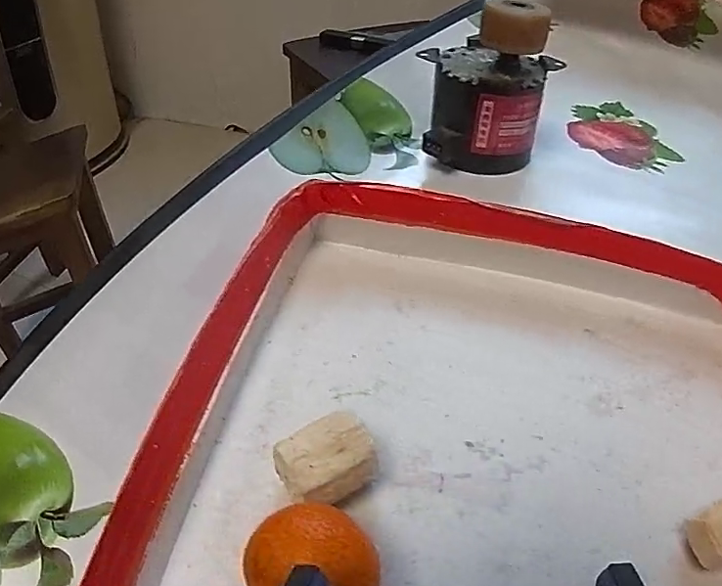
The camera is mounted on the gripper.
**Question:** How much distance separates the camera from point 545,439? Answer in cm. A rough figure will do. Spell it out.
**Answer:** nineteen centimetres

**Question:** Next, the distance between point 237,383 and point 264,416. Answer in cm. A rough figure will do. Spell it out.
**Answer:** two centimetres

**Question:** Find the distance between point 670,584 and the camera. Answer in cm. A rough figure will do. Spell it out.
**Answer:** fifteen centimetres

**Question:** Quick sanity check: point 256,107 more than 90 centimetres out from the camera?
**Answer:** yes

**Question:** Looking at this photo, what's the depth of point 568,198? Answer in cm. A rough figure will do. Spell it out.
**Answer:** thirty centimetres

**Question:** Distance, point 584,196 to point 670,584? Answer in cm. A rough figure will do. Spell it out.
**Answer:** twenty-one centimetres

